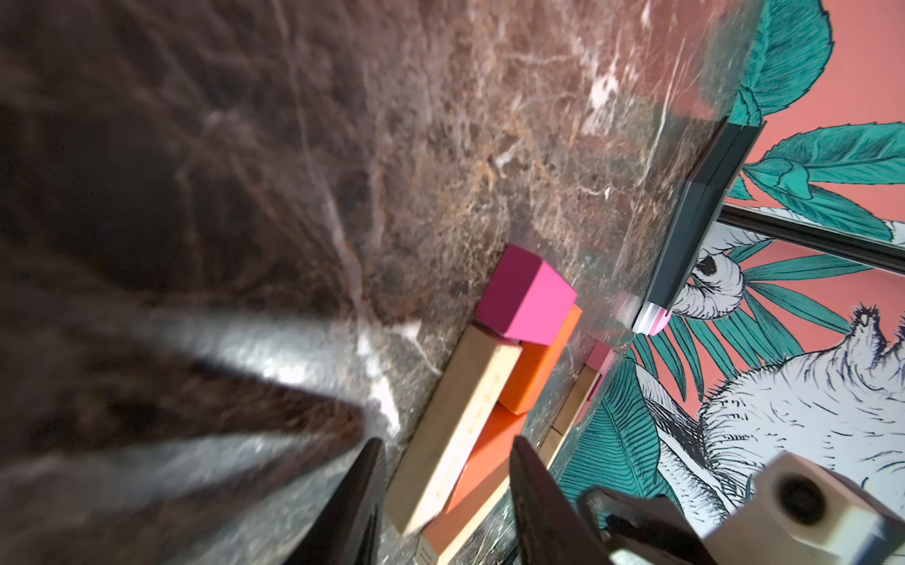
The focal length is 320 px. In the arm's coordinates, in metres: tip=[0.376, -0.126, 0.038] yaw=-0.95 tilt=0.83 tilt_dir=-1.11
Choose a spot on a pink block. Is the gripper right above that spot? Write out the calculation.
Pink block: at (602, 356)
Where the gripper would land: (400, 409)
Error right in the picture ≈ 0.253 m
Error up in the picture ≈ -0.166 m (as if seen from straight overhead; perspective puts the point's pixel above the landing spot)
Picture right, in the arm's axes = (cos(yaw), sin(yaw)) = (cos(-0.95), sin(-0.95)) = (0.582, -0.813)
Picture up, in the arm's axes = (-sin(yaw), cos(yaw)) = (0.813, 0.582)
Move = error right × picture right + error up × picture up = 0.253 × (0.582, -0.813) + (-0.166) × (0.813, 0.582) = (0.012, -0.302) m
New position = tip + move = (0.376, -0.126) + (0.012, -0.302) = (0.388, -0.428) m
Length of the move = √(0.012² + (-0.302)²) = 0.302 m
Lined up (within 0.02 m)? 0.302 ≥ 0.02, so no
